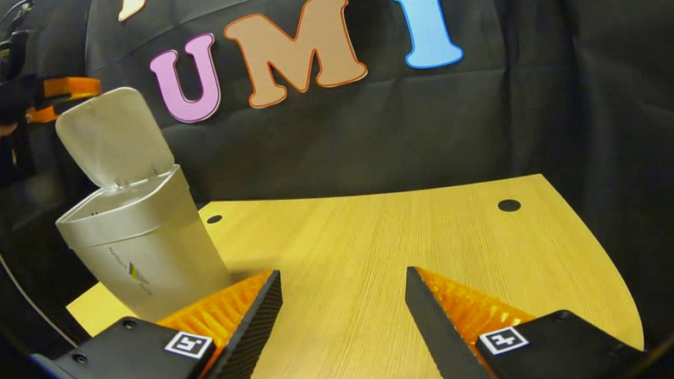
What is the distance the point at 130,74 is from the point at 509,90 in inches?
50.09

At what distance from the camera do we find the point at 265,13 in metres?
0.633

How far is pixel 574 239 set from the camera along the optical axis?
14.54 inches

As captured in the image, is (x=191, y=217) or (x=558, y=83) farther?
(x=558, y=83)

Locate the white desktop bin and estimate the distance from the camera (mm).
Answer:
(140, 250), 282 mm

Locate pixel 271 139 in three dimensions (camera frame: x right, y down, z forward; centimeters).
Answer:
(-19.4, -16.5, 81.0)

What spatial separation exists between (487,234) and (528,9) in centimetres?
67.9

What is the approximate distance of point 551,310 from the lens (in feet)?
0.886

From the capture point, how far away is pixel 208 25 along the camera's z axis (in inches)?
26.49

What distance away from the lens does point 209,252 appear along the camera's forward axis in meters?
0.410

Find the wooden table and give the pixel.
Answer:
(395, 242)

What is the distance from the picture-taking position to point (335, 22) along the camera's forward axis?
2.031 feet

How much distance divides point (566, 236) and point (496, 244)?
146 mm

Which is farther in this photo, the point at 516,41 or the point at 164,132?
the point at 164,132

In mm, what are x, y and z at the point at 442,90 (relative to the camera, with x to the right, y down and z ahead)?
(270, -283, 648)

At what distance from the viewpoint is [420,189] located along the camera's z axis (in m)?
0.714

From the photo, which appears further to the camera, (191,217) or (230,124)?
(230,124)

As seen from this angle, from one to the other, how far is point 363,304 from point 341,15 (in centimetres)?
73.6

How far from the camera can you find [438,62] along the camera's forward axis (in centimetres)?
61.7
